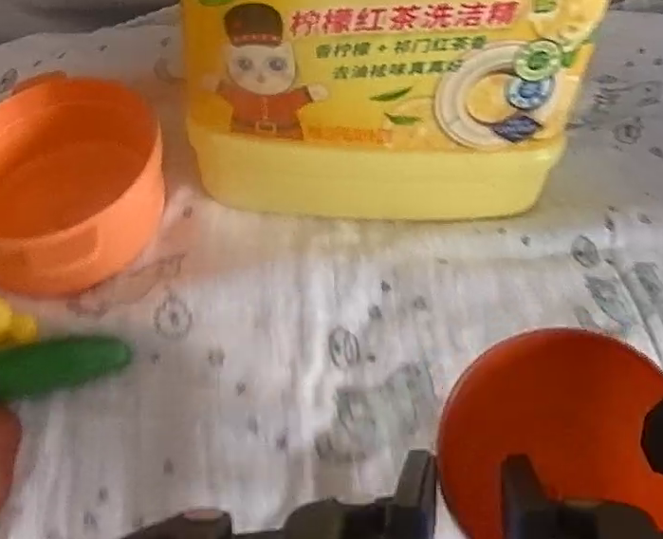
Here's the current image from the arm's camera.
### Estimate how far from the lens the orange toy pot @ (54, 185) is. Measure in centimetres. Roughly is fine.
28

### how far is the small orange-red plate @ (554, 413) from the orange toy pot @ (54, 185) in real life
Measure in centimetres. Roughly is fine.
22

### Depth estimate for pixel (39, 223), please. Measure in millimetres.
271

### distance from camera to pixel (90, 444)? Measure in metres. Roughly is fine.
0.22

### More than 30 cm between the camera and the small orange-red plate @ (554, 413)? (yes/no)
no

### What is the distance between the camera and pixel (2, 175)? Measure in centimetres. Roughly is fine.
28

